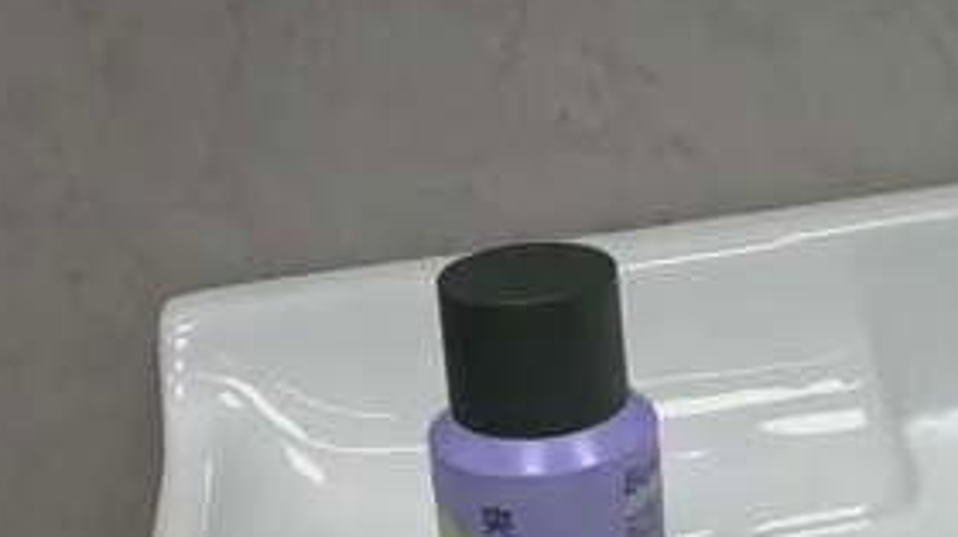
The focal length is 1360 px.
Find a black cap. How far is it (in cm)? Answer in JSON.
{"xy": [528, 309], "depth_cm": 23.3}
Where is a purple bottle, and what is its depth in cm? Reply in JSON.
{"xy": [545, 446], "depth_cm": 23.9}
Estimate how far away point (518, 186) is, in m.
0.418
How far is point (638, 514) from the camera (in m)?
0.246
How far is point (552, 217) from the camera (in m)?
0.423
